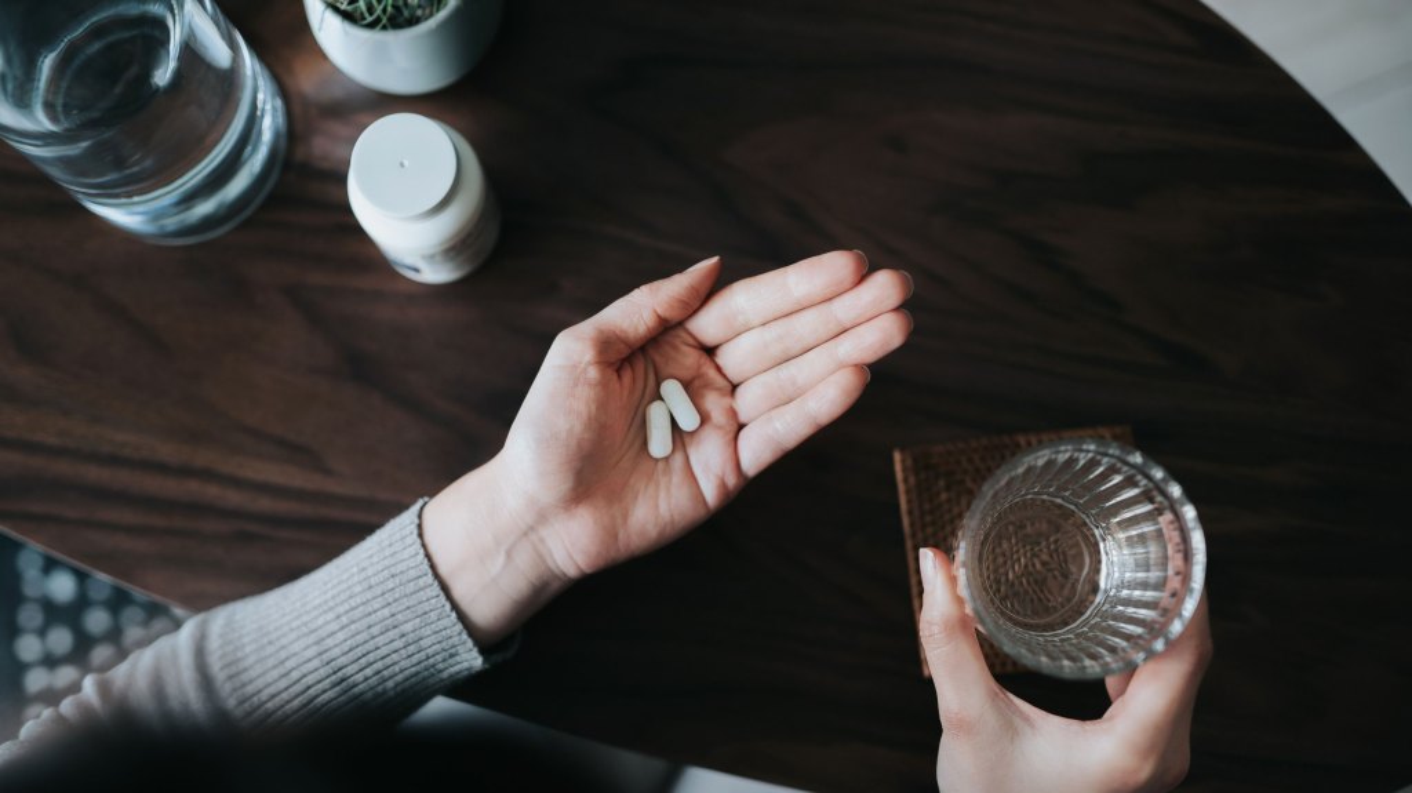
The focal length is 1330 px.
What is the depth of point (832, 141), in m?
0.552
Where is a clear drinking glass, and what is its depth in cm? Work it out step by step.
Position in the image: (1080, 559)
Edges: (956, 556), (1204, 561)
Apparent size = sqrt((1204 - 956)^2 + (561 - 556)^2) = 248 px
Actual size: about 9.5 cm
Depth = focal length * actual size / apparent size = 1330 * 9.5 / 248 = 50.9 cm
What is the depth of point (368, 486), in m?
0.529
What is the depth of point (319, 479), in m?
0.528
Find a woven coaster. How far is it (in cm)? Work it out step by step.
Position in the image: (954, 494)
Edges: (924, 672), (1000, 435)
Apparent size = sqrt((1000 - 924)^2 + (672 - 435)^2) = 249 px
Actual size: about 9.9 cm
Depth = focal length * actual size / apparent size = 1330 * 9.9 / 249 = 52.9 cm
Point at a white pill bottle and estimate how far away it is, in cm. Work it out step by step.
Position in the image: (422, 197)
Edges: (377, 120), (468, 273)
Apparent size = sqrt((468 - 377)^2 + (273 - 120)^2) = 178 px
Actual size: about 6.7 cm
Depth = focal length * actual size / apparent size = 1330 * 6.7 / 178 = 50.1 cm
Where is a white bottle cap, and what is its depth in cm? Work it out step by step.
Position in the image: (404, 166)
Edges: (349, 184), (455, 145)
Apparent size = sqrt((455 - 349)^2 + (184 - 145)^2) = 113 px
Actual size: about 4.2 cm
Depth = focal length * actual size / apparent size = 1330 * 4.2 / 113 = 49.4 cm
